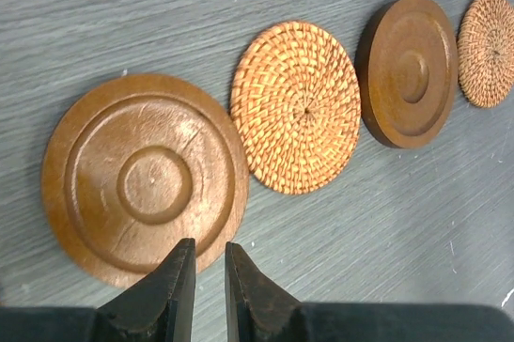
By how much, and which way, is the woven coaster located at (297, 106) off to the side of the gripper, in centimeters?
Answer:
Around 5.4 cm right.
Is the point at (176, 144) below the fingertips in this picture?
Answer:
No.
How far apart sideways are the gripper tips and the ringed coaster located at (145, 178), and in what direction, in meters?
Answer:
That's 0.033 m left.
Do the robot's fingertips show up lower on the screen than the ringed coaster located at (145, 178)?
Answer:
Yes.
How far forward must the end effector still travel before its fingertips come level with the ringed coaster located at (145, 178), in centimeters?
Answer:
4.8 cm from the fingertips.
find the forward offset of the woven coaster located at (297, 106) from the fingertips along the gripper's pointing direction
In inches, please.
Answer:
Approximately 4.4 in.
